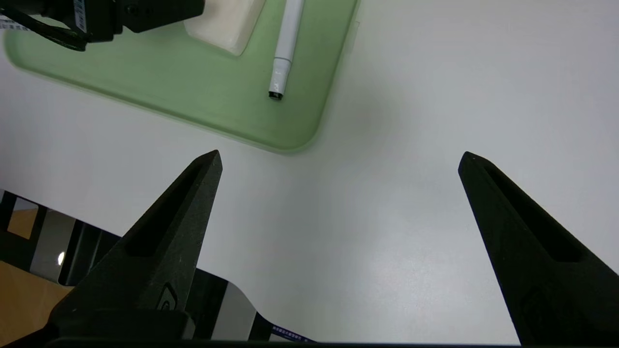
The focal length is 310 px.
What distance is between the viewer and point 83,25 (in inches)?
7.49

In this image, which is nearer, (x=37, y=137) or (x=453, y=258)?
(x=453, y=258)

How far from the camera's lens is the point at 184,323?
0.056 metres

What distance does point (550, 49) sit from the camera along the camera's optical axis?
0.270m

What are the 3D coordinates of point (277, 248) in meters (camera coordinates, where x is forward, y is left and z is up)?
(0.312, 0.034, -0.072)

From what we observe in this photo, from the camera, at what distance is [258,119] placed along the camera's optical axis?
12.35 inches

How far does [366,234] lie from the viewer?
0.297m

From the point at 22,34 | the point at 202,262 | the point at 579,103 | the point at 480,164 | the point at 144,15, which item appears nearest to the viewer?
the point at 480,164

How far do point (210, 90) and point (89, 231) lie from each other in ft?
1.116

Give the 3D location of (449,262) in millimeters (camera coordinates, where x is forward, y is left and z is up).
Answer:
(283, -125, -78)

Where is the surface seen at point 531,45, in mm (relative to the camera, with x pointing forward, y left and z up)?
(272, -192, 114)

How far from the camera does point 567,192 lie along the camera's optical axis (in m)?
0.267

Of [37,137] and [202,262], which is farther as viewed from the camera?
[37,137]

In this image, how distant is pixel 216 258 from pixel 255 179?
0.303 ft

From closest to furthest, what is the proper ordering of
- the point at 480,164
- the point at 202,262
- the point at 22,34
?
the point at 480,164, the point at 202,262, the point at 22,34

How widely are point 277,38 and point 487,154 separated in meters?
0.225

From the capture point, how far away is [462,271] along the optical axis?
0.924ft

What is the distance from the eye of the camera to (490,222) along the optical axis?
96 millimetres

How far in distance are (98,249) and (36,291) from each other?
11.4 centimetres

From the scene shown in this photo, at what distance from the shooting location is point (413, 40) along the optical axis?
11.40 inches

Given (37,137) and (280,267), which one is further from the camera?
(37,137)

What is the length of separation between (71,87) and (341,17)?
31.0 centimetres

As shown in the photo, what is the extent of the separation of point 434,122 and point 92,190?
0.369 metres
